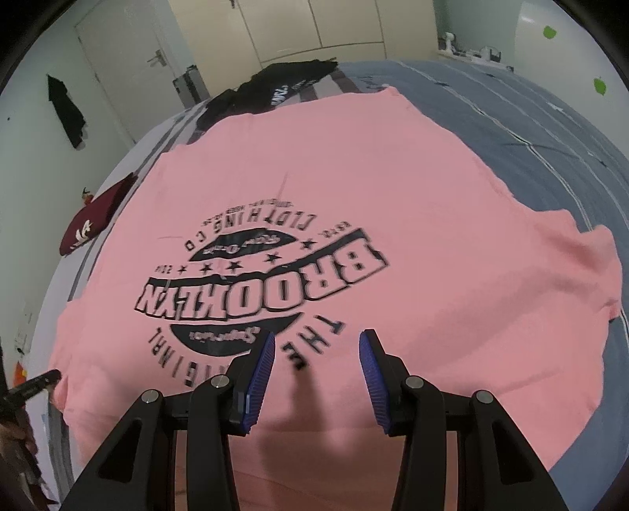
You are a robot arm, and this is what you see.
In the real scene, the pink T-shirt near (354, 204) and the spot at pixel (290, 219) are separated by 66 millimeters, point to point.
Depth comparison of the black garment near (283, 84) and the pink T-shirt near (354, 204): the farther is the black garment.
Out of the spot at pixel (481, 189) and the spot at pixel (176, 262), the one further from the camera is the spot at pixel (176, 262).
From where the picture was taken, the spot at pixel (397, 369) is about 83 millimeters away.
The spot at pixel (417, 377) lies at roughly 75 millimeters from the camera.
